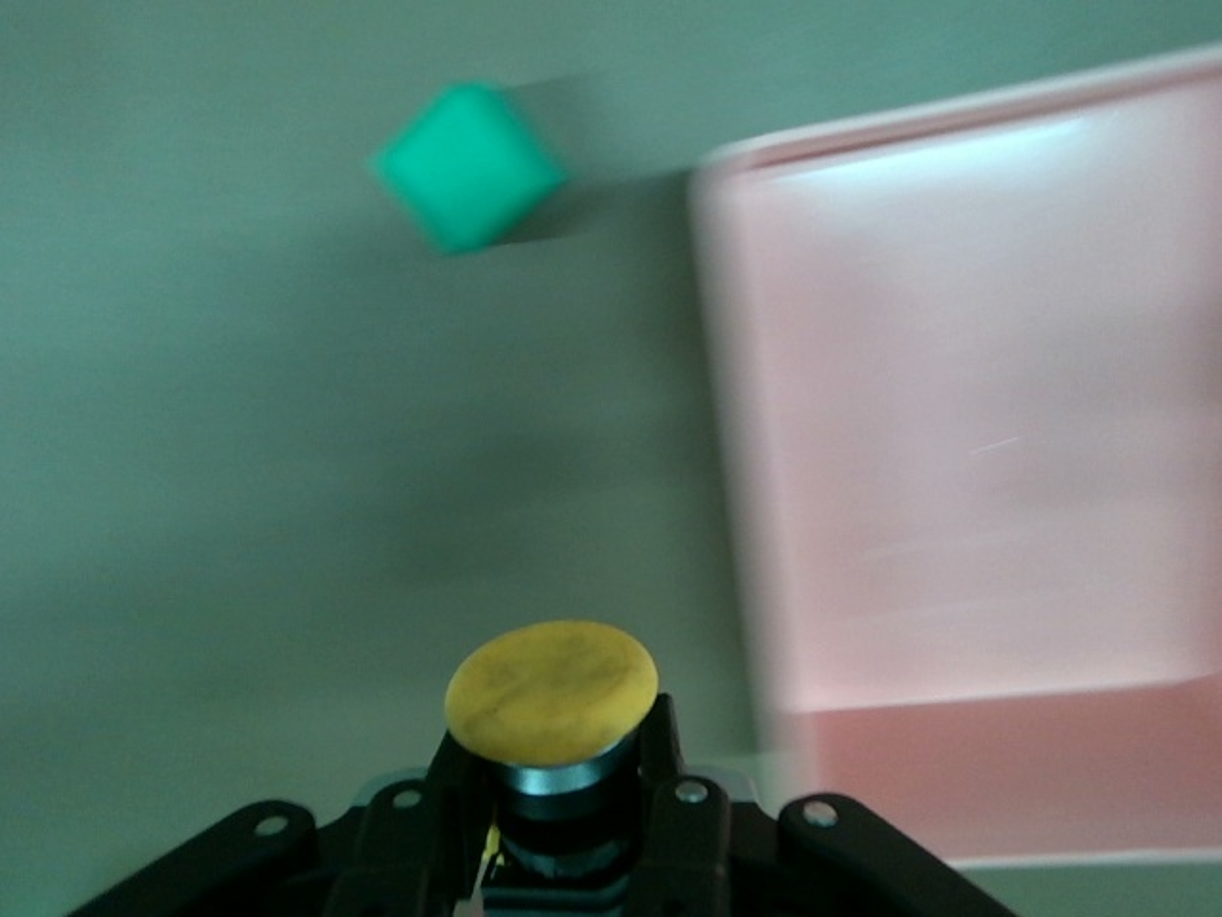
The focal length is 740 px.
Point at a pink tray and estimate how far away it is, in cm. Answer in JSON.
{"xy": [965, 295], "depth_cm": 33.1}
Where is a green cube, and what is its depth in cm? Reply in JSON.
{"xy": [468, 167], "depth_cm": 29.1}
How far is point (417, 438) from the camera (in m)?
0.390
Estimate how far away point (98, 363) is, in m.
0.393
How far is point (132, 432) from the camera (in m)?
0.407
